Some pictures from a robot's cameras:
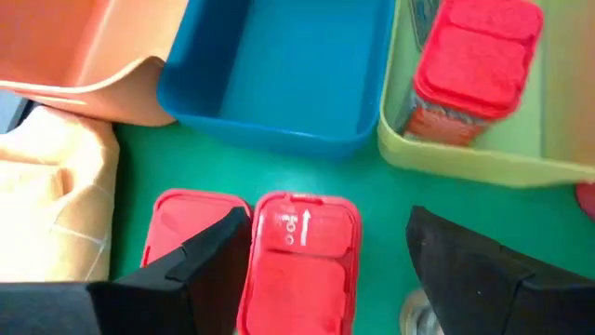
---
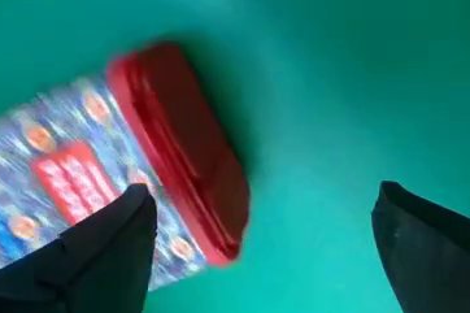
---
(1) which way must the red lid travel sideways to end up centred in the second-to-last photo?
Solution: Left
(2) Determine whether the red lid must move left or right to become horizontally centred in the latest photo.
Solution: Right
